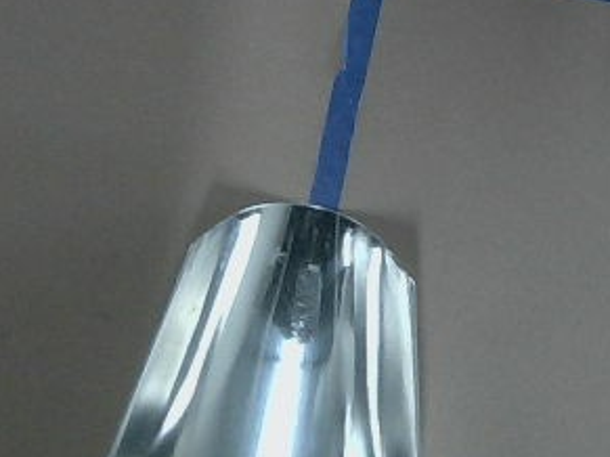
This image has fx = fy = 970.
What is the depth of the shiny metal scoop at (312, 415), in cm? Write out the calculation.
Physical size ≈ 8.9 cm
Endpoints: (126, 415), (416, 415)
Apparent size = 416 - 126 = 290 px
Distance from the camera = focal length * physical size / apparent size = 970 * 8.9 / 290 = 29.8 cm
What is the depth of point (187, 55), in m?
0.310
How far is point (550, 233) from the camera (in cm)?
32.1
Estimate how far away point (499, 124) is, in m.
0.317
